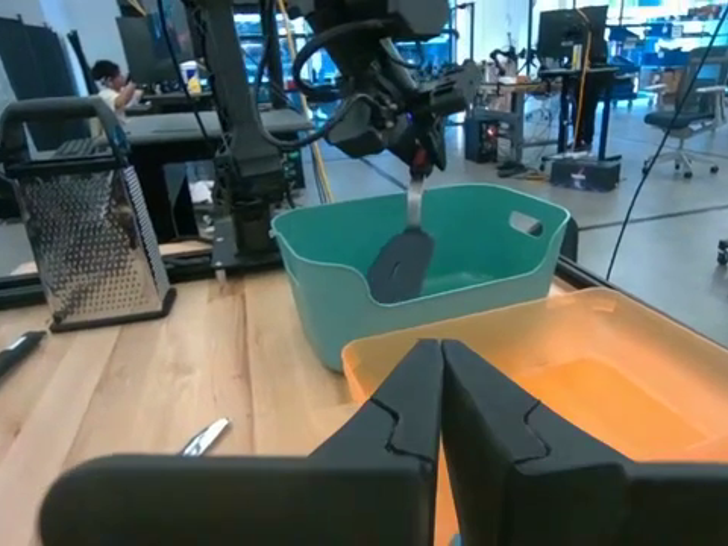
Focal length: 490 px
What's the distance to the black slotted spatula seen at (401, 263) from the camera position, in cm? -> about 50.1 cm
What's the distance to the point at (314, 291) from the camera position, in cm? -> about 40.5 cm
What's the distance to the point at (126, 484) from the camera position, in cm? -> about 3.5 cm
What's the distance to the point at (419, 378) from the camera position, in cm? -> about 8.2 cm
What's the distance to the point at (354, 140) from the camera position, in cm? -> about 45.6 cm
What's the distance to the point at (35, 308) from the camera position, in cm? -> about 64.7 cm
